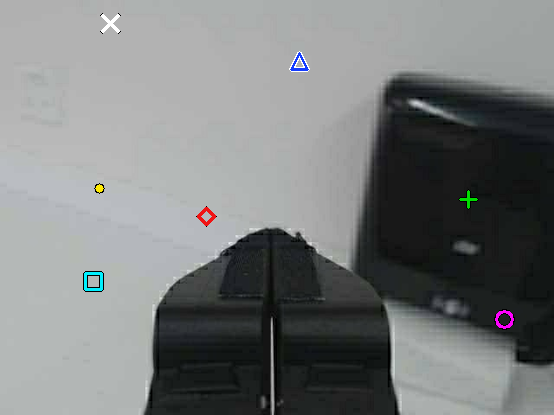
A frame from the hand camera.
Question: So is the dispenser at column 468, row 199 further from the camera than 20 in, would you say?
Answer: yes

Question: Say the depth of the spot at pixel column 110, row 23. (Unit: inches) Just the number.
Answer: 39.6

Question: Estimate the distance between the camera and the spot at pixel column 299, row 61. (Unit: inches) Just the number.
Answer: 34.5

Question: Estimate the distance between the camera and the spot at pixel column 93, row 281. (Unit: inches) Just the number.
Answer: 37.7

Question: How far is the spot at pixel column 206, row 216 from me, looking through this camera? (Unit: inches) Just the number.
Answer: 41.5

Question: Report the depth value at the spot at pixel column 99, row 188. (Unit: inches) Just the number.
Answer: 45.1

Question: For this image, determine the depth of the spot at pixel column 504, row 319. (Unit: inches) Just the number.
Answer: 28.0

